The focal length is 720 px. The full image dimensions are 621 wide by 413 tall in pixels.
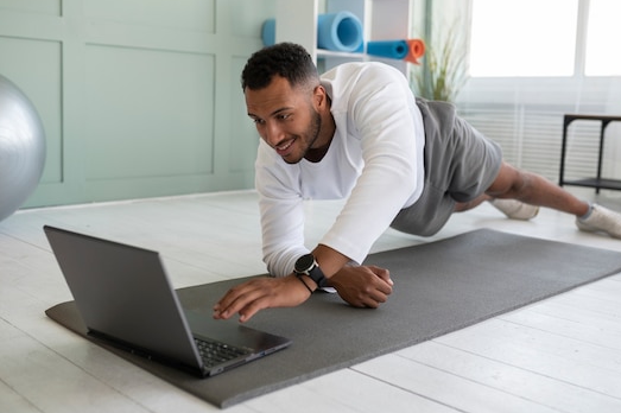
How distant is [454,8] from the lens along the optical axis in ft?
16.1

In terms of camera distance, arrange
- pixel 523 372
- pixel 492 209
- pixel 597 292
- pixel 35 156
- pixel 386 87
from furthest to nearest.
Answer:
pixel 492 209 → pixel 35 156 → pixel 597 292 → pixel 386 87 → pixel 523 372

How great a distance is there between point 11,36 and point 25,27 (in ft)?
0.24

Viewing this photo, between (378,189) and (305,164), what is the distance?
391 mm

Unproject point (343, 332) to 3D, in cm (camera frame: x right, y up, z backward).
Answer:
(8, -29, -165)

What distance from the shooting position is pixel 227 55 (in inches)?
160

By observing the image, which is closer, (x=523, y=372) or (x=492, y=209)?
(x=523, y=372)

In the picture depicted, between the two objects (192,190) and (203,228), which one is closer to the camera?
(203,228)

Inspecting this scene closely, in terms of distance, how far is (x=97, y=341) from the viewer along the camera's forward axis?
159 centimetres

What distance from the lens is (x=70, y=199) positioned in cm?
351

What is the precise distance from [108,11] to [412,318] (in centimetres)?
246

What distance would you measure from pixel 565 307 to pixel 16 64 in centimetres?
256

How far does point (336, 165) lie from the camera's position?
197 centimetres

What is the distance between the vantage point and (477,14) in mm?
4820

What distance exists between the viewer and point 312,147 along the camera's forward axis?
1925mm

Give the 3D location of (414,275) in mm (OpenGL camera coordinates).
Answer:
(324, -216, -2234)

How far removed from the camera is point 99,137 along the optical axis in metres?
3.59

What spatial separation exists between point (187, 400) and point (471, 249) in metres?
1.59

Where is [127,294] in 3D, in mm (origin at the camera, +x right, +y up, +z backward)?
(-343, -166, -1361)

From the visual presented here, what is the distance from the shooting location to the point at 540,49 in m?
4.52

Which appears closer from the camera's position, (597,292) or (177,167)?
(597,292)

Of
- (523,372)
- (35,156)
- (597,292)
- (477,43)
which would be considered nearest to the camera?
(523,372)

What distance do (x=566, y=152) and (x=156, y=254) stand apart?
378 centimetres
